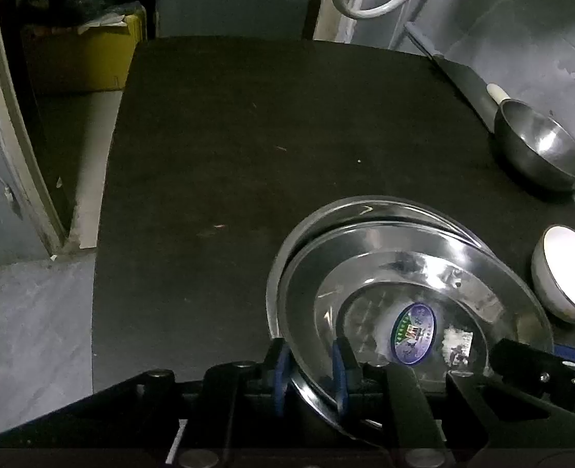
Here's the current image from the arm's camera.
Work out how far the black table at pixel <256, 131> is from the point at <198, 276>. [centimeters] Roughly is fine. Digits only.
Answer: 16
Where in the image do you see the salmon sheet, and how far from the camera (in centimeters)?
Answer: not found
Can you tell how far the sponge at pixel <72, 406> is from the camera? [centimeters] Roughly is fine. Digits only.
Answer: no sponge in this image
